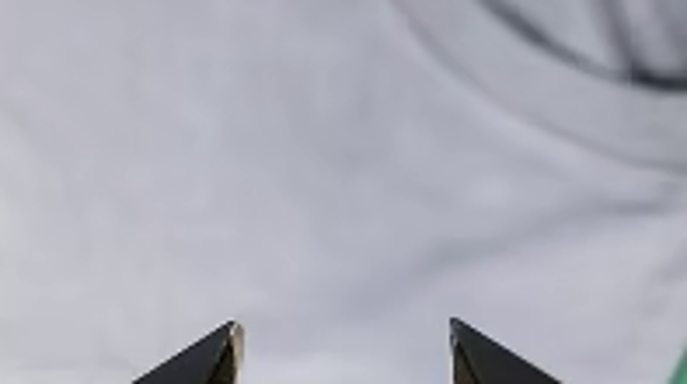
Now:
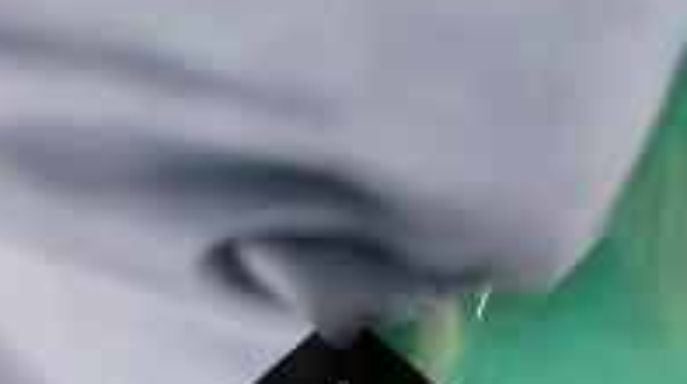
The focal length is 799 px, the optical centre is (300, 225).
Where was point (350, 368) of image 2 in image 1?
on the gripper
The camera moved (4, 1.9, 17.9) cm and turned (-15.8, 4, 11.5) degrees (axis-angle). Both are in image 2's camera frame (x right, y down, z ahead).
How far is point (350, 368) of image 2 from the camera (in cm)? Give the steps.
Same point in image 1: it moves with the camera, so can't triangulate
Estimated depth ≈ 14.3 cm
